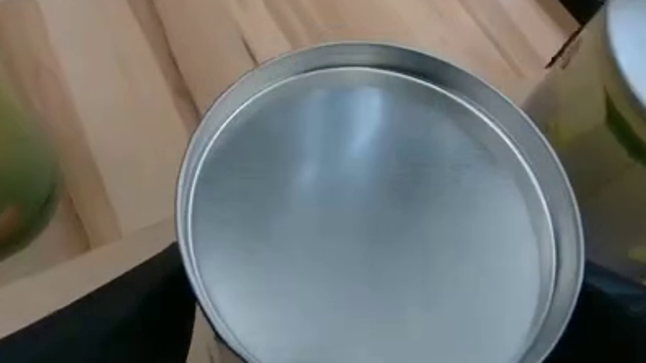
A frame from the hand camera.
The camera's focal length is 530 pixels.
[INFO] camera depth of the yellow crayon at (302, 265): not found
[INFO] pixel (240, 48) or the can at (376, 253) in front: the can at (376, 253)
